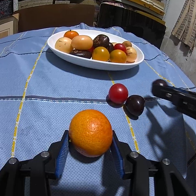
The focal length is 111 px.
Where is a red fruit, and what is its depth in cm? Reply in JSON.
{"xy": [118, 93], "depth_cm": 15.3}
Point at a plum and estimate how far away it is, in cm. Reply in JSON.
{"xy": [160, 82], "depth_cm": 15.3}
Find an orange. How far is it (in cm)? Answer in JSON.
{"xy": [91, 132], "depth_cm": 8.9}
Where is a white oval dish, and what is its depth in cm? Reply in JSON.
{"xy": [96, 64], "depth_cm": 18.1}
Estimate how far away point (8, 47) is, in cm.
27.2
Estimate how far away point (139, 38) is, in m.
0.48
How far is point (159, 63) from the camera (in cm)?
28.3
